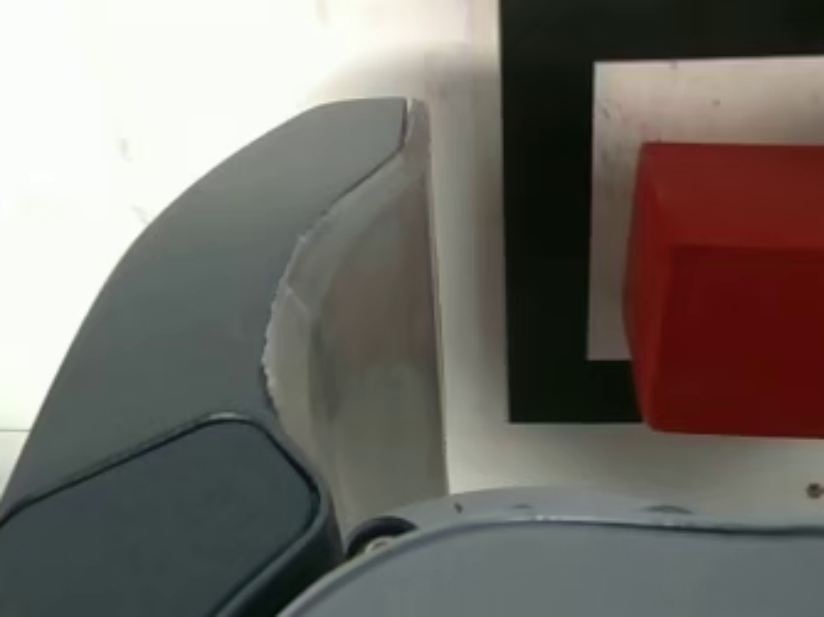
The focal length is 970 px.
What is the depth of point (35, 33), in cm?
18.9
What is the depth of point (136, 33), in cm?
18.7
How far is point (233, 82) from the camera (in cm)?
19.1
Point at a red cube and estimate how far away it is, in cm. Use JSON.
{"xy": [773, 265], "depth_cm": 15.6}
